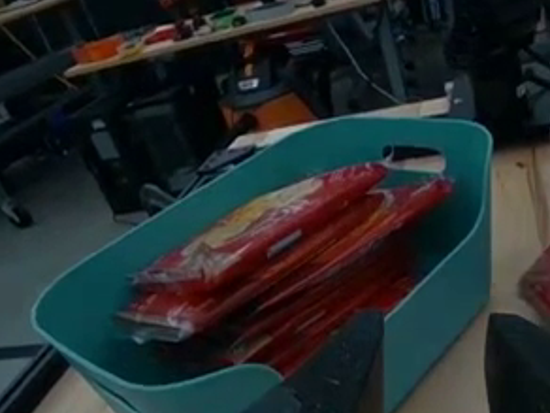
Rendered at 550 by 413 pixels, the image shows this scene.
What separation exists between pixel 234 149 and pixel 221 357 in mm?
507

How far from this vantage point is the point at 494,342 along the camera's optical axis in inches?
3.55

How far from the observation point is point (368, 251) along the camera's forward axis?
38.8 cm

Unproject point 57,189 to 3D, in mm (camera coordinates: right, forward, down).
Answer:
(-1245, 3863, -93)

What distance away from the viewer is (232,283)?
347 mm

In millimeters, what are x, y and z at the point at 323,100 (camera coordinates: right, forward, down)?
(231, 2873, -489)

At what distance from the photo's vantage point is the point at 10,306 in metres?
2.698

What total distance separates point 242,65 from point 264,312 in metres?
2.693

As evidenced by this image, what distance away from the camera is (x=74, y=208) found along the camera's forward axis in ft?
11.428

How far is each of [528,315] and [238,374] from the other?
8.68 inches

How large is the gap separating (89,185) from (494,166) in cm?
336.8

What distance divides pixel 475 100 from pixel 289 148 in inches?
9.91

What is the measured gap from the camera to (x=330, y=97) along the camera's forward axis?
303.8 centimetres

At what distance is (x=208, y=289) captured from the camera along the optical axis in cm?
34.0

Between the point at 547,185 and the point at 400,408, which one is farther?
the point at 547,185

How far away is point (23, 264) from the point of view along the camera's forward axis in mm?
3034

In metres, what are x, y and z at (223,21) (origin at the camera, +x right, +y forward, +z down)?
(-0.224, 2.950, -0.851)

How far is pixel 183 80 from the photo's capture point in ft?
9.881

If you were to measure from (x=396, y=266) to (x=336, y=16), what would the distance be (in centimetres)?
241.9

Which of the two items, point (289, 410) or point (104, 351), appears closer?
point (289, 410)

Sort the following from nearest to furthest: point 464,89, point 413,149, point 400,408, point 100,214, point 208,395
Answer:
point 208,395 < point 400,408 < point 413,149 < point 464,89 < point 100,214

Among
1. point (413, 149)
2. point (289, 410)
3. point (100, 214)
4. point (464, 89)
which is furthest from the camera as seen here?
point (100, 214)

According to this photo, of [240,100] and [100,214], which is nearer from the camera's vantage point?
[240,100]
